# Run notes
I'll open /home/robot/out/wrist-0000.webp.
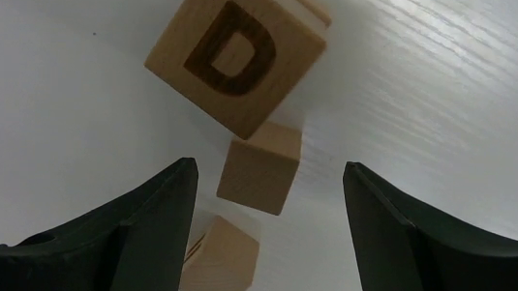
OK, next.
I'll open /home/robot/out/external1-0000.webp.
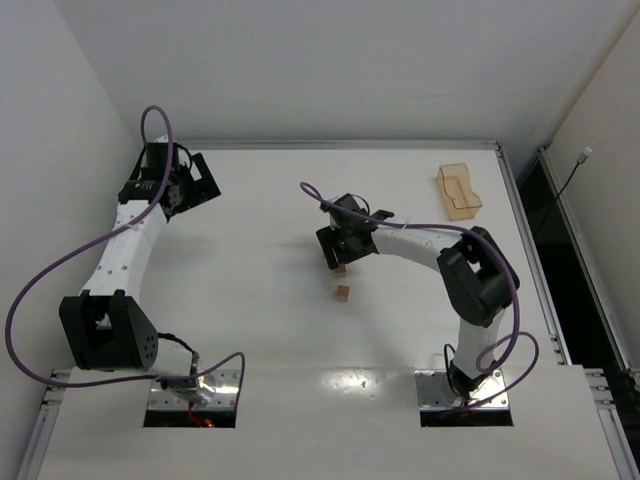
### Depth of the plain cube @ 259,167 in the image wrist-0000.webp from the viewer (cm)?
approximately 15.9 centimeters

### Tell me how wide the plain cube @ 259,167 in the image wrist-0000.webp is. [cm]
approximately 2.9 centimeters

